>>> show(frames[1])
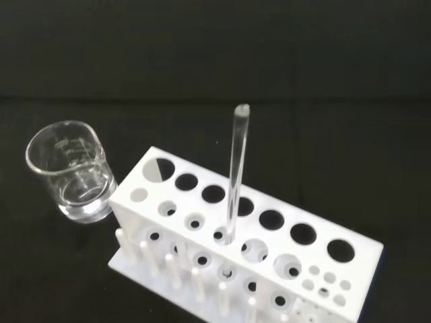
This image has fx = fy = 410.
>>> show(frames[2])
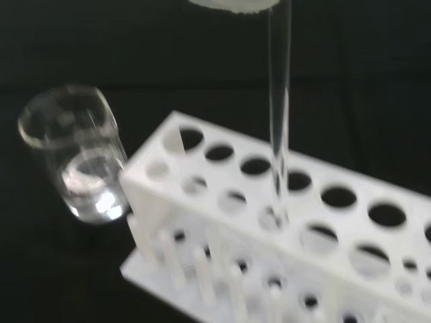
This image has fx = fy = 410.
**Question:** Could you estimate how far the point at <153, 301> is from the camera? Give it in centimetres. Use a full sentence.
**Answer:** The point at <153, 301> sits 31.5 cm from the camera.

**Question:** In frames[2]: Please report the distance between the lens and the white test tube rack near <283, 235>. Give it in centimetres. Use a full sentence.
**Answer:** The distance from the camera to the white test tube rack near <283, 235> is 23.8 cm.

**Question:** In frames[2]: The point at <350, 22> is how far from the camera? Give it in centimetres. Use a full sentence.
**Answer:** Measured from the camera, the point at <350, 22> is 53.9 cm away.

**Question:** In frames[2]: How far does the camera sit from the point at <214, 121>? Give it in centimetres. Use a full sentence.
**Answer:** The point at <214, 121> appears at a camera distance of 44.0 cm.

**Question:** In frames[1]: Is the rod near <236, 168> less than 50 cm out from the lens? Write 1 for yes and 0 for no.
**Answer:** 1

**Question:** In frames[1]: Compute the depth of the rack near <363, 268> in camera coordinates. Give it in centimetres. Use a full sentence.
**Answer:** The distance from the camera to the rack near <363, 268> is 32.0 cm.

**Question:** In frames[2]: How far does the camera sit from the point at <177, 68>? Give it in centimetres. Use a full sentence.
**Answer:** From where the picture was taken, the point at <177, 68> is about 51.1 cm away.

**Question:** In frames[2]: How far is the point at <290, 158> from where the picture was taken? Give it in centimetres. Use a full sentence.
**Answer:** The point at <290, 158> appears at a camera distance of 27.8 cm.

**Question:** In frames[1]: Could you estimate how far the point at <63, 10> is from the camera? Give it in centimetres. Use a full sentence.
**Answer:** Relative to the camera, the point at <63, 10> sits at a depth of 70.7 cm.

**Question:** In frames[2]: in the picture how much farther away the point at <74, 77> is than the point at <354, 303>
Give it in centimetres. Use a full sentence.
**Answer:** The point at <74, 77> sits deeper in the scene than the point at <354, 303>, by 22.7 cm.

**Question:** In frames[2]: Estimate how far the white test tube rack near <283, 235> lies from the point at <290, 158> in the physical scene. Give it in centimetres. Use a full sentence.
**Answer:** The segment joining the point at <290, 158> and the white test tube rack near <283, 235> has a length of 6.1 cm.

